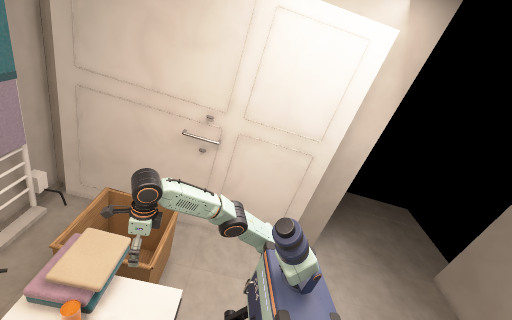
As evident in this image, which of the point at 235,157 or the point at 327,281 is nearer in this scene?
the point at 235,157

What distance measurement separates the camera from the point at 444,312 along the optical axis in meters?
2.736

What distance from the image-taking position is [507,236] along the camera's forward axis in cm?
250.2

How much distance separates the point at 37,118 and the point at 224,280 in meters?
2.152

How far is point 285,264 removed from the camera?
2.373 ft

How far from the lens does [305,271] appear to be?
710mm

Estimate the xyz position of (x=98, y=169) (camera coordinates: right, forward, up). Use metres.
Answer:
(-1.535, 2.391, -0.093)

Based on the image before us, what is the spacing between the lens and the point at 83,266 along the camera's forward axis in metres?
1.046

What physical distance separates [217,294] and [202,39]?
208.2 cm

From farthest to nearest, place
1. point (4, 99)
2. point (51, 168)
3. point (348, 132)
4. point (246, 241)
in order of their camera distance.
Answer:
point (51, 168) → point (348, 132) → point (4, 99) → point (246, 241)

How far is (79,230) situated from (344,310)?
2.384 metres

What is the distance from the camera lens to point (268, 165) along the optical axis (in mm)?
2308

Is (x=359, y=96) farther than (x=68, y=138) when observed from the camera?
No

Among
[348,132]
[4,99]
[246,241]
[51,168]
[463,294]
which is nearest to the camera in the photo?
[246,241]

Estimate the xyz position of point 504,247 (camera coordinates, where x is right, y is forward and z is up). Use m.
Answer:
(2.532, 2.501, -0.891)

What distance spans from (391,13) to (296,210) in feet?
6.080

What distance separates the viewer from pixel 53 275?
0.985 metres

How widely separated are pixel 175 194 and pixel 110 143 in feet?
6.528

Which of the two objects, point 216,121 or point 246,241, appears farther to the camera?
point 216,121

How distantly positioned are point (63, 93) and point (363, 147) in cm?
264.6

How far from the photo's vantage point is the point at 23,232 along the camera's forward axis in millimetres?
2077

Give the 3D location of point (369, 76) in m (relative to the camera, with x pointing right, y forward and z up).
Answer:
(0.876, 1.894, 0.644)

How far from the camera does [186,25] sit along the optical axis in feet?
5.793
